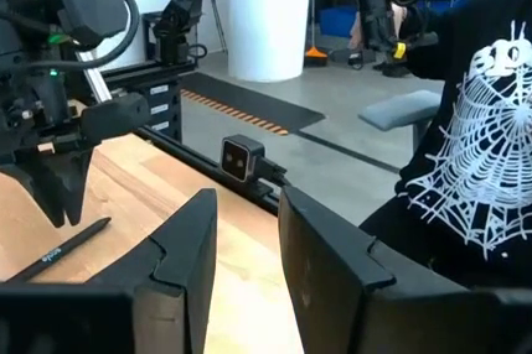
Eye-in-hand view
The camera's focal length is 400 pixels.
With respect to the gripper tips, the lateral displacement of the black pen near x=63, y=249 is 14.8 centimetres left.
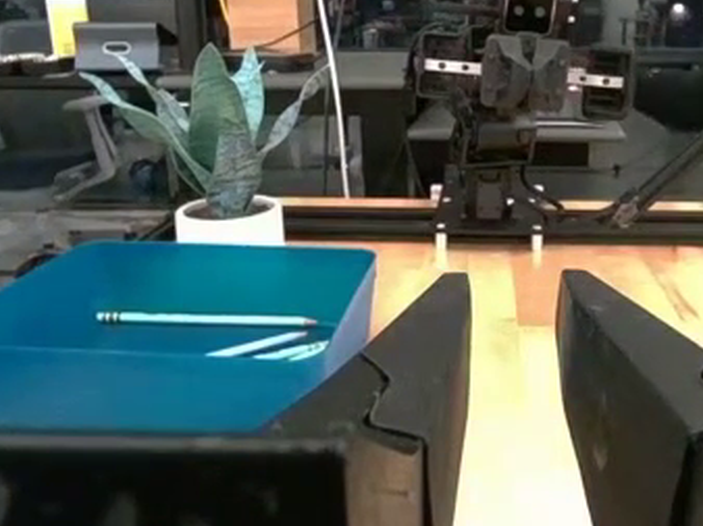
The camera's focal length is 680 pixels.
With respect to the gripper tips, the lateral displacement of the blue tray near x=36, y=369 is 25.9 centimetres left.
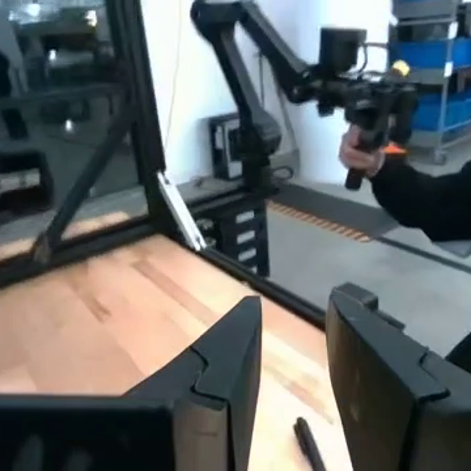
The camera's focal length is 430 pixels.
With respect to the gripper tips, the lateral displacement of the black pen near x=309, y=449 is 3.3 centimetres right.
